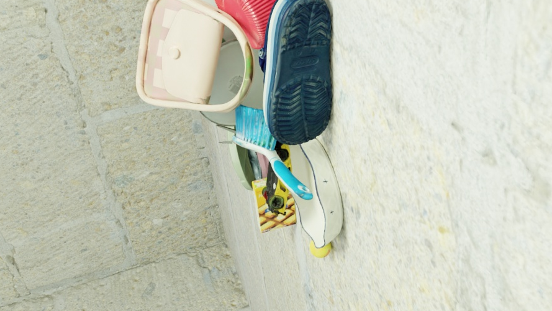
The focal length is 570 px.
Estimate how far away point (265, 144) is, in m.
0.904
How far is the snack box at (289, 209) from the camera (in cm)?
128.7
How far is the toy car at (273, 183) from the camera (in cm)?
101.6
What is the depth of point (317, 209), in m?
0.969
